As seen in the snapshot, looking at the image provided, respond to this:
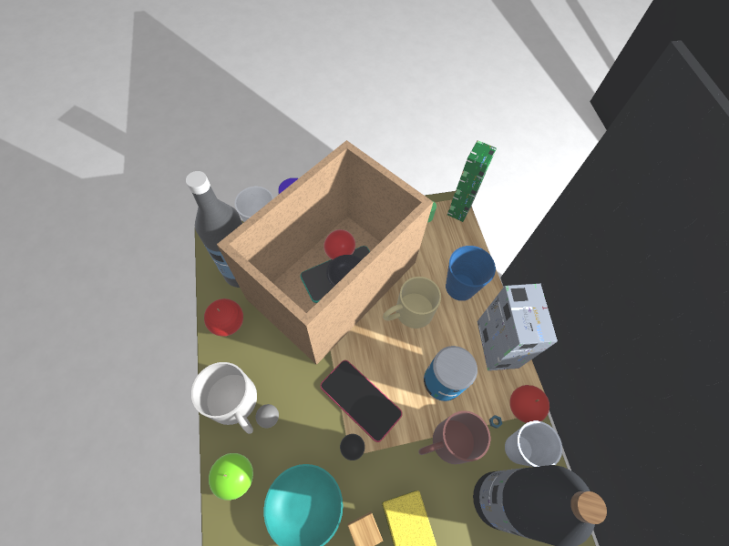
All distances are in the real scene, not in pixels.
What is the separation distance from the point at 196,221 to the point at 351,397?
409 mm

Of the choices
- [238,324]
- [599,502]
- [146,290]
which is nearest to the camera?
[599,502]

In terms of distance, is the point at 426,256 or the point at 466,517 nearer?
the point at 466,517

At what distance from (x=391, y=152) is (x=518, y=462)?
1.41 meters

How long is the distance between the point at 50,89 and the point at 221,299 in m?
1.84

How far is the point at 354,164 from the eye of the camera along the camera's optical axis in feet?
2.60

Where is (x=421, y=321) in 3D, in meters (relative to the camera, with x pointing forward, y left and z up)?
(0.825, -0.109, -0.093)

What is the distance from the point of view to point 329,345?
0.80m

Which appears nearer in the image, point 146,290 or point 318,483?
point 318,483

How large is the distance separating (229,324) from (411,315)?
337 millimetres

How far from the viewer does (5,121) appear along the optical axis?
1.86 metres

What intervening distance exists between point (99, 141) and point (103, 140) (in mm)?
15

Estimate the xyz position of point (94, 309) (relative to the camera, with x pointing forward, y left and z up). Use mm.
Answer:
(1491, 935, -128)

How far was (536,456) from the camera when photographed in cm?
73.8

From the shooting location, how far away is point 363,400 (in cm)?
78.4

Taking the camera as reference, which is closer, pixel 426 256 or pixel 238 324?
pixel 238 324

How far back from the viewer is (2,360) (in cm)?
140.3

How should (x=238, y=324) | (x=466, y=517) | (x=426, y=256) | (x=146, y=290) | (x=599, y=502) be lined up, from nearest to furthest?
(x=599, y=502) < (x=466, y=517) < (x=238, y=324) < (x=426, y=256) < (x=146, y=290)

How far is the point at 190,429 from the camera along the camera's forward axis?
132.8cm

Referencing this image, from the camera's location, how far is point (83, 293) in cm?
151.7

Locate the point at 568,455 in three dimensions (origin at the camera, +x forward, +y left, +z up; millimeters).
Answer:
(1317, -622, -558)

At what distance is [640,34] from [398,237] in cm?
166.7

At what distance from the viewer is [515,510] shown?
54.4 cm
